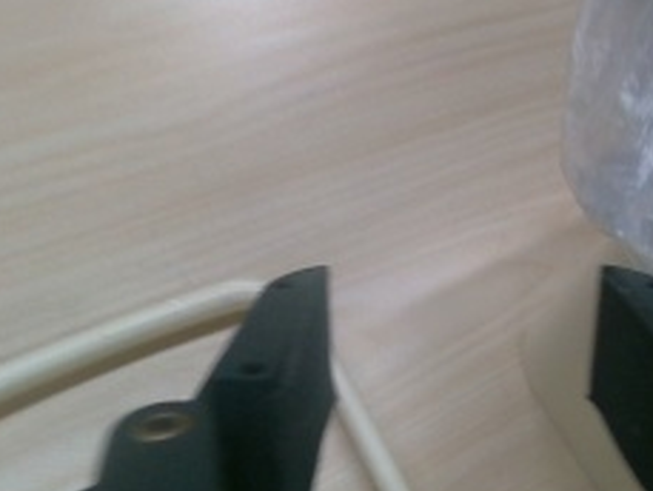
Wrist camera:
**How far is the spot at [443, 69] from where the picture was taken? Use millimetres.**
Approximately 305 millimetres.

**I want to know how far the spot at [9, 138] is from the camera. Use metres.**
The depth is 0.266 metres.

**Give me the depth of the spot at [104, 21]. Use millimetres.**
I'd estimate 298 millimetres.

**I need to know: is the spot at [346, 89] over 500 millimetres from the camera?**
No.

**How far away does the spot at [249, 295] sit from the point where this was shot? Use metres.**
0.241 metres, roughly.

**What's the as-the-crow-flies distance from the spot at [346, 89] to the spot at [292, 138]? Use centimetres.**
That's roughly 3.8 centimetres.

